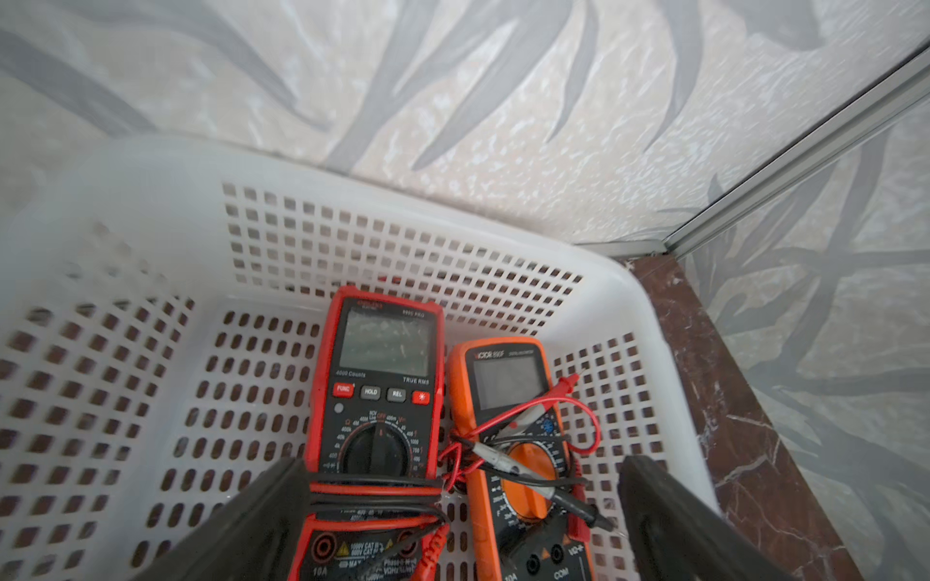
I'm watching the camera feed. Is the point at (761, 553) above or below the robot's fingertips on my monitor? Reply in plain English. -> In the image, the point at (761, 553) is below the robot's fingertips.
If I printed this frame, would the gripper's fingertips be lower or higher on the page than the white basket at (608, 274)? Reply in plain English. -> In the frame, the gripper's fingertips appear lower than the white basket at (608, 274).
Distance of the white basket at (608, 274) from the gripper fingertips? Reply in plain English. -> Straight-line range from the fingertips to the white basket at (608, 274): 20.6 centimeters.
